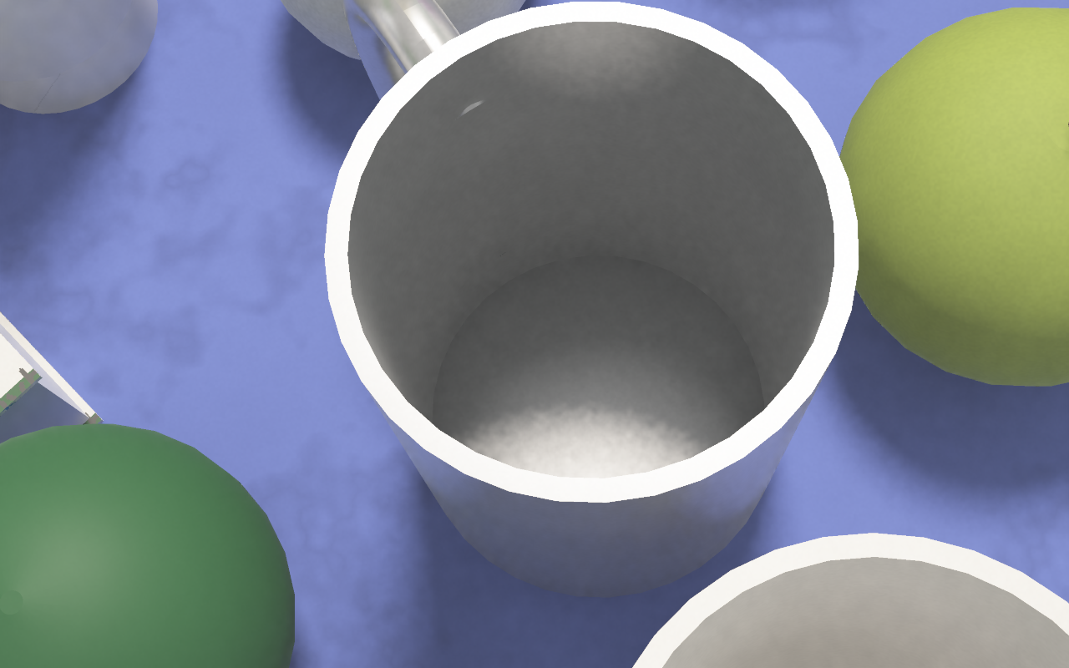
**Question:** For the log: distance between point 899,373 and the mug at 587,278? Answer in millimeters. Roughly is fine. Return JSON.
**Answer:** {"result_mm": 62}

**Question:** How far from point 360,105 is point 137,442? Answer in millimeters. Roughly is fine. Return JSON.
**Answer:** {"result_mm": 98}

**Question:** Estimate the camera's range to the mug at 587,278. Answer in millimeters. Roughly is fine. Return JSON.
**Answer:** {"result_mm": 287}

**Question:** Please tell me the depth of point 899,373 as seen from the camera. Answer in millimeters. Roughly is fine. Return JSON.
**Answer:** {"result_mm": 283}

**Question:** Roughly how much farther back than point 137,442 is point 94,69? Answer in millimeters. Roughly is fine. Return JSON.
**Answer:** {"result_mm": 63}

**Question:** For this image, is the camera closer to point 360,105 or not, when compared with point 1,527? Return JSON.
**Answer:** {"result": false}

